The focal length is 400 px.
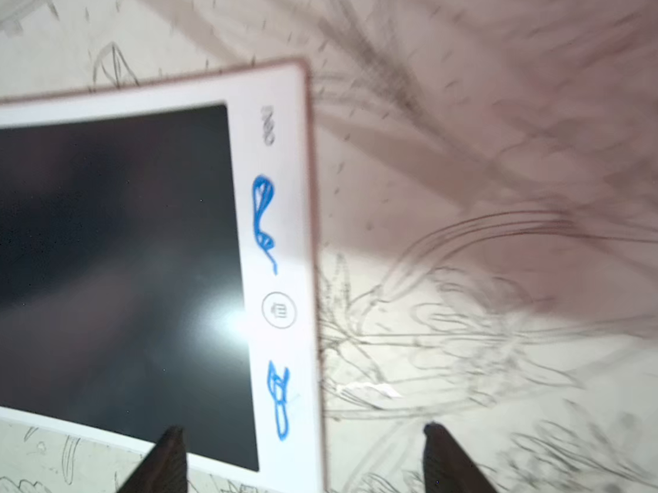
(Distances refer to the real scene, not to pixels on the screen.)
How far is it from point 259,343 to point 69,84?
122mm

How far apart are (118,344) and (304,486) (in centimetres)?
10.0

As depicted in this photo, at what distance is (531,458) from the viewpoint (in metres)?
0.140

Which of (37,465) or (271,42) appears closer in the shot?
(271,42)

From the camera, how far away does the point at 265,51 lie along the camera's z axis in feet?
0.413

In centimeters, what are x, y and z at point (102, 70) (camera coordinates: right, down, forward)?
(-8.7, -6.3, 14.3)

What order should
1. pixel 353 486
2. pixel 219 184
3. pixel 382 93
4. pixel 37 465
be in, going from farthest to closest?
1. pixel 37 465
2. pixel 353 486
3. pixel 219 184
4. pixel 382 93

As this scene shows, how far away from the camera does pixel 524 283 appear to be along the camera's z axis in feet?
0.412

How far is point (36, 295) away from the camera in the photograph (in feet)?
0.601

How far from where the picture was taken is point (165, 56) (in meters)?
0.135

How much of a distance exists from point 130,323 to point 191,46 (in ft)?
0.368

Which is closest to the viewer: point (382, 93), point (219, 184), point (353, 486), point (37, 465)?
point (382, 93)

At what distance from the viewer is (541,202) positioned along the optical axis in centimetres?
11.8

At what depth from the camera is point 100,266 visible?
0.550 feet

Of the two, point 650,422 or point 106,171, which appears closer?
point 650,422

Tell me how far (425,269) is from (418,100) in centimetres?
5.0

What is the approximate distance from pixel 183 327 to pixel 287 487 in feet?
0.254

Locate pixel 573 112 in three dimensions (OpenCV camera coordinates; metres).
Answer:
(0.066, -0.034, 0.110)

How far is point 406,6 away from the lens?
0.113 metres

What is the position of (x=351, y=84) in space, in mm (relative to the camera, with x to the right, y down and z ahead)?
(7, -48, 122)

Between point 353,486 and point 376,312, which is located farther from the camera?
point 353,486

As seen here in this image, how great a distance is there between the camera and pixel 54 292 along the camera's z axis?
0.588 ft

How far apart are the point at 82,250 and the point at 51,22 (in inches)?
3.42
